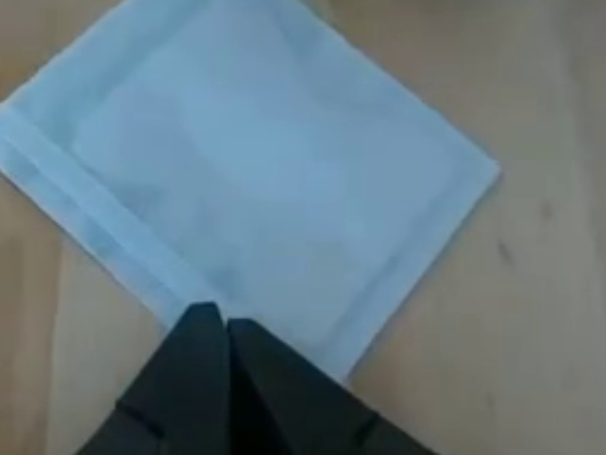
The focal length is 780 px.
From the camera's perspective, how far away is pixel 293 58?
0.11 meters

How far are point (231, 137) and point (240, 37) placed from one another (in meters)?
0.02

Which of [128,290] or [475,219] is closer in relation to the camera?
[128,290]

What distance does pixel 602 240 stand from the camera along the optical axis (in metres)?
0.12

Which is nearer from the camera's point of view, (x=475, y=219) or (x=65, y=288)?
(x=65, y=288)

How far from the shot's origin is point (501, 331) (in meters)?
0.11

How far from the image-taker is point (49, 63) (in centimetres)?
10.0

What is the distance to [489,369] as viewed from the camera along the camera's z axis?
0.362 feet

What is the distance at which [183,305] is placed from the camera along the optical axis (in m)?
0.10

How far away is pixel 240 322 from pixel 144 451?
37 millimetres

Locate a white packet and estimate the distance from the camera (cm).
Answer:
(240,159), 10.8 cm

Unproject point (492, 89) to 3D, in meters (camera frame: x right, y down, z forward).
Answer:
(0.028, -0.021, 0.125)

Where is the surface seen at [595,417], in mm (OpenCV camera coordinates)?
(39, 26, 114)

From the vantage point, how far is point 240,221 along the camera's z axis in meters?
0.11

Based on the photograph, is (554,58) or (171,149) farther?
(554,58)

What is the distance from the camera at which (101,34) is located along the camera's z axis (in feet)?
0.34

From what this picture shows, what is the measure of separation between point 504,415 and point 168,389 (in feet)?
0.16

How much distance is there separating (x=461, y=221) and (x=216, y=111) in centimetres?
3.8
